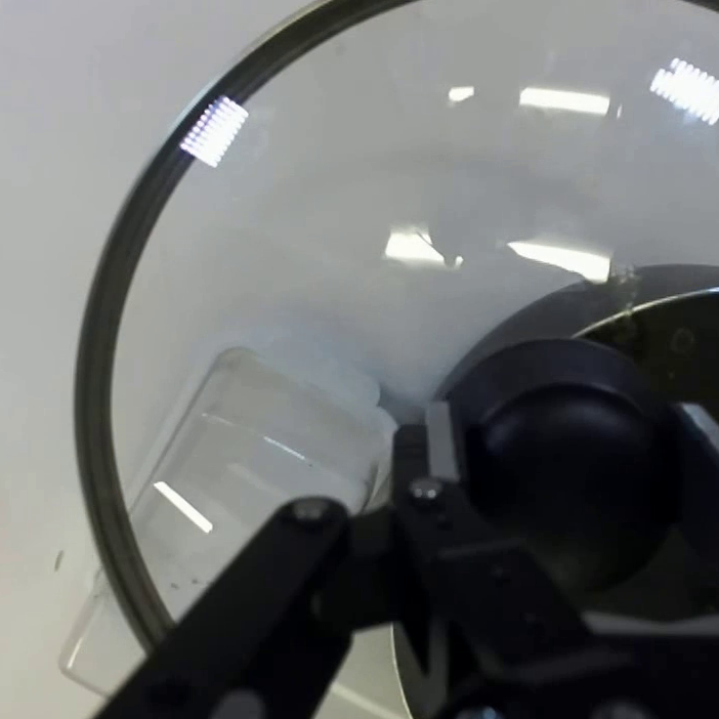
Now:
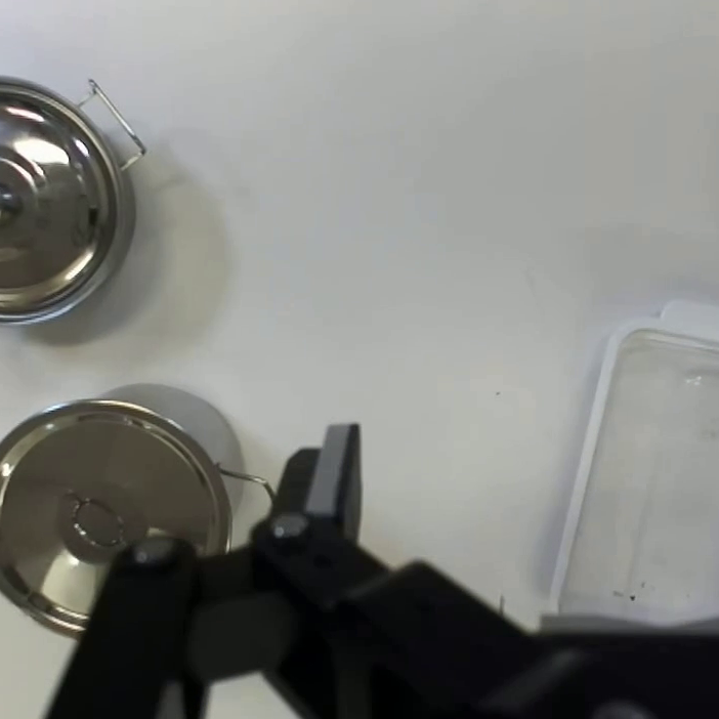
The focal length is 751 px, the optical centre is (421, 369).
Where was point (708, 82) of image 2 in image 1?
[391, 132]
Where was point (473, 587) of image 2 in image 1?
[31, 530]
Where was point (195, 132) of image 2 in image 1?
out of view
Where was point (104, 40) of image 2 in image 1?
out of view
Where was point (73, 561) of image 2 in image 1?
out of view
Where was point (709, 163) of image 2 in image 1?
[370, 212]
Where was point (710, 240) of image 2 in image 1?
[350, 286]
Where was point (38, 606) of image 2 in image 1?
out of view
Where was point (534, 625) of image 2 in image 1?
[81, 584]
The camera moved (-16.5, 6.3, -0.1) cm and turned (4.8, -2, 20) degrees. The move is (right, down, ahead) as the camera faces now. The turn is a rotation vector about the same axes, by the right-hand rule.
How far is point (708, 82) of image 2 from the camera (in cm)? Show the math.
Match in image 1: (391, 132)
Lens distortion: small
Without the rotation = (391, 132) rotated by (-4.8, 2, -20) degrees = (350, 218)
Shift in x = 350 − 708 = -358 px
Pixels from centre = 350 − 421 = -71 px
Depth = (focal length × move right − pixels from centre × move ahead) / shift = (751 × (-16.5) − (-71) × (-0.1)) / (-358) = (-12391.5 − 7.1) / (-358) = -12398.6 / (-358) = 34.6 cm
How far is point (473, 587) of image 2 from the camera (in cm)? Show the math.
Match in image 1: (31, 530)
Lens distortion: small
Without the rotation = (31, 530) rotated by (-4.8, 2, -20) degrees = (142, 715)
Shift in x = 142 − 473 = -331 px
Pixels from centre = 142 − 421 = -279 px
Depth = (focal length × move right − pixels from centre × move ahead) / shift = (751 × (-16.5) − (-279) × (-0.1)) / (-331) = (-12391.5 − 27.9) / (-331) = -12419.4 / (-331) = 37.5 cm
